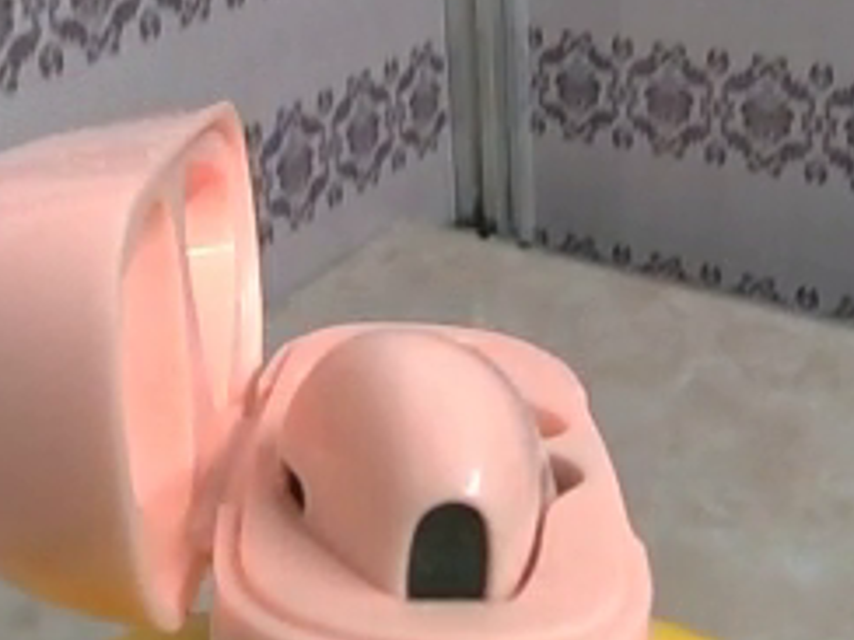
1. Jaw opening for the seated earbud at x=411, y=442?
12 millimeters
